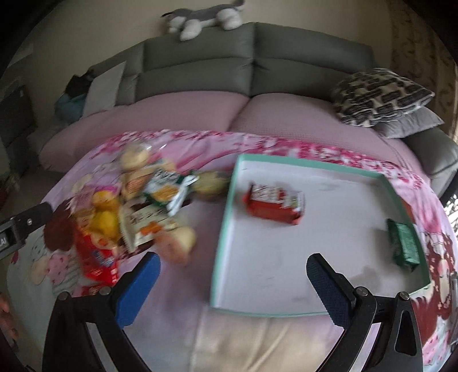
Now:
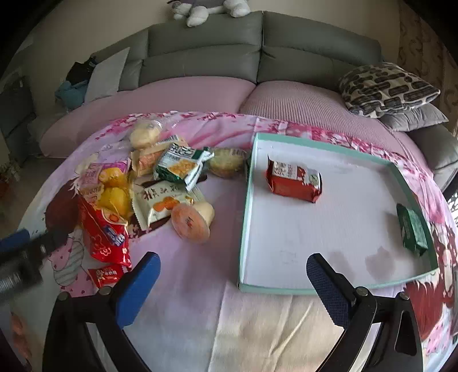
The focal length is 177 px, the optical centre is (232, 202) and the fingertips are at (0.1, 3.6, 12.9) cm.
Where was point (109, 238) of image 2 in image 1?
[98, 261]
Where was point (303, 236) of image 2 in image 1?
[282, 259]
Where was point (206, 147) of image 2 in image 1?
[191, 170]
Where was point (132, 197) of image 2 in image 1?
[122, 221]
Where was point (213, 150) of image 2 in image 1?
[197, 173]
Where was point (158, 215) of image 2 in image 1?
[144, 238]
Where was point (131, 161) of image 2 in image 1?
[121, 183]
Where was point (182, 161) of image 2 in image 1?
[166, 186]
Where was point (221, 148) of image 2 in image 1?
[206, 171]
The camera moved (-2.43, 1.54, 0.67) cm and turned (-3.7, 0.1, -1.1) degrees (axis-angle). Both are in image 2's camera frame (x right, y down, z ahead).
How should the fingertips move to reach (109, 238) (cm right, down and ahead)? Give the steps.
Match in image 1: (98, 261)
Lens distortion: too large to triangulate
Estimated depth ≈ 11.9 cm
Right of the camera ≈ -10.2 cm
Down from the camera ≈ 3.0 cm
From the fingertips = (right, down, depth) - fingertips = (-10.2, 3.0, 11.9) - (0.1, 3.6, 12.9) = (-10.3, -0.6, -1.0) cm
Is that point where the fingertips would close? no
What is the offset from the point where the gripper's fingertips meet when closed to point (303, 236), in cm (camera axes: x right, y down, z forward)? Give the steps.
Match in image 1: (282, 259)
Lens distortion: too large to triangulate
Estimated depth ≈ 18.1 cm
Right of the camera ≈ 7.9 cm
Down from the camera ≈ 3.8 cm
From the fingertips = (right, down, depth) - fingertips = (7.9, 3.8, 18.1) - (0.1, 3.6, 12.9) = (7.8, 0.2, 5.2) cm
Is that point where the fingertips would close? no
